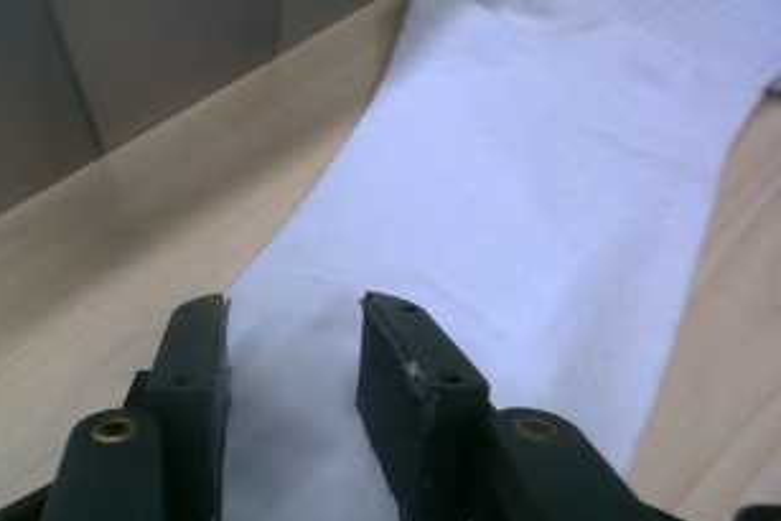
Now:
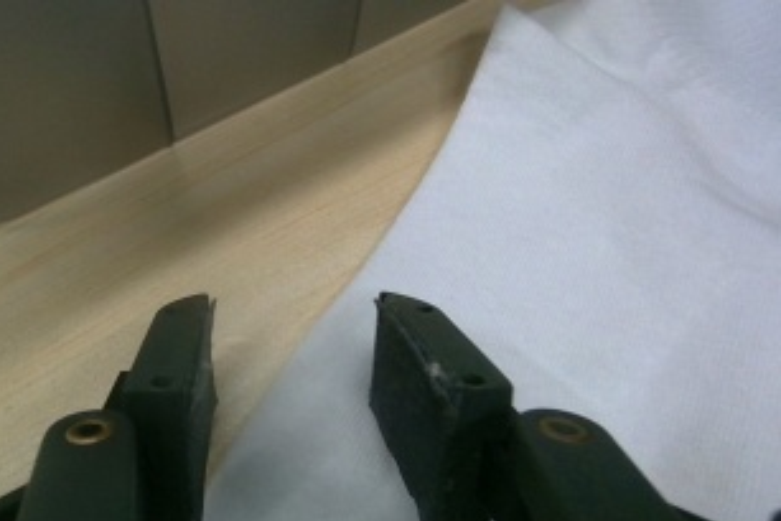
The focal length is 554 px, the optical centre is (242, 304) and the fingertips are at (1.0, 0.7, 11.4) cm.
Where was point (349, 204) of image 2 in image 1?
[284, 204]
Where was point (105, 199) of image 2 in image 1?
[37, 217]
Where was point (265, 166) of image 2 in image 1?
[197, 172]
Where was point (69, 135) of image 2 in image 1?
out of view
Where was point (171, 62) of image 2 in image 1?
[89, 76]
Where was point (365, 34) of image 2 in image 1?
[287, 33]
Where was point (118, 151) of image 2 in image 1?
[44, 169]
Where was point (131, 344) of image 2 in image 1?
[72, 362]
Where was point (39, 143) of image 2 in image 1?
out of view
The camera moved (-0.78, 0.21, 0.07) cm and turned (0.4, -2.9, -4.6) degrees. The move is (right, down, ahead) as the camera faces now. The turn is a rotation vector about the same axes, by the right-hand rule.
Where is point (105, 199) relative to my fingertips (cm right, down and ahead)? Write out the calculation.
Same point in image 1: (37, 217)
Lens distortion: small
Without the rotation = (37, 217) rotated by (-0.4, 2.9, 4.6) degrees = (76, 208)
Parallax in x = 76 - 105 = -29 px
Pixels from centre = 76 - 242 = -166 px
Depth = (focal length * move right - pixels from centre * move ahead) / parallax = (554 * (-0.78) - (-166) * 0.07) / (-29) = (-432.12 - (-11.62)) / (-29) = -420.5 / (-29) = 14.5 cm
Right of the camera = (x - centre x) * depth / focal length = (105 - 242) * 14.5 / 554 = -3.6 cm
Down from the camera = (y - centre y) * depth / focal length = (199 - 304) * 14.5 / 554 = -2.7 cm
Offset = (right, down, depth) - fingertips = (-3.6, -2.7, 14.5) - (1.0, 0.7, 11.4) = (-4.6, -3.4, 3.1) cm
Would the fingertips close on that exact spot? no
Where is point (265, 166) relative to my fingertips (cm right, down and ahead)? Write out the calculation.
Same point in image 1: (197, 172)
Lens distortion: small
Without the rotation = (197, 172) rotated by (-0.4, 2.9, 4.6) degrees = (236, 174)
Parallax in x = 236 - 265 = -29 px
Pixels from centre = 236 - 242 = -6 px
Depth = (focal length * move right - pixels from centre * move ahead) / parallax = (554 * (-0.78) - (-6) * 0.07) / (-29) = (-432.12 - (-0.42)) / (-29) = -431.7 / (-29) = 14.9 cm
Right of the camera = (x - centre x) * depth / focal length = (265 - 242) * 14.9 / 554 = 0.6 cm
Down from the camera = (y - centre y) * depth / focal length = (166 - 304) * 14.9 / 554 = -3.7 cm
Offset = (right, down, depth) - fingertips = (0.6, -3.7, 14.9) - (1.0, 0.7, 11.4) = (-0.4, -4.4, 3.5) cm
Would the fingertips close on that exact spot? no
